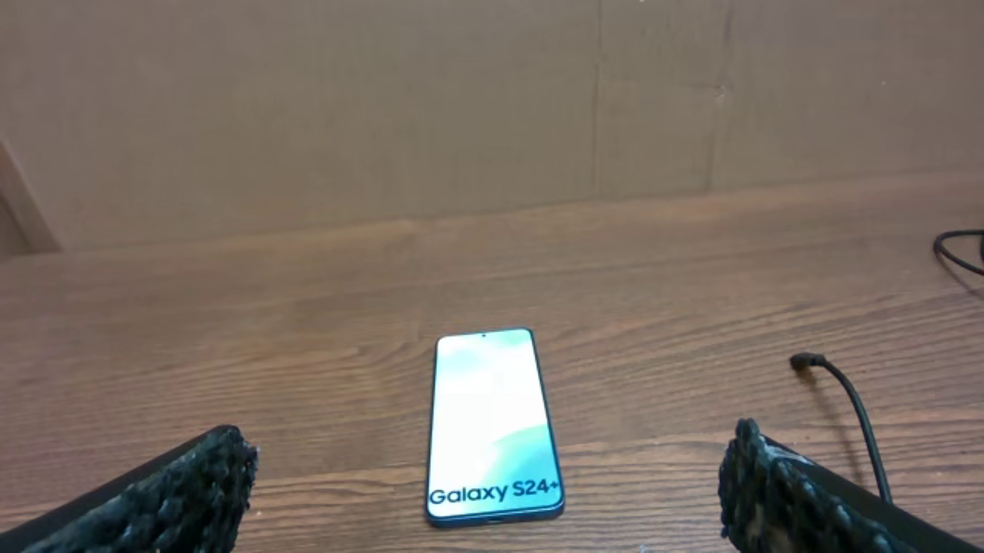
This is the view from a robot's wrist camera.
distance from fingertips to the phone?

approx. 20.0cm

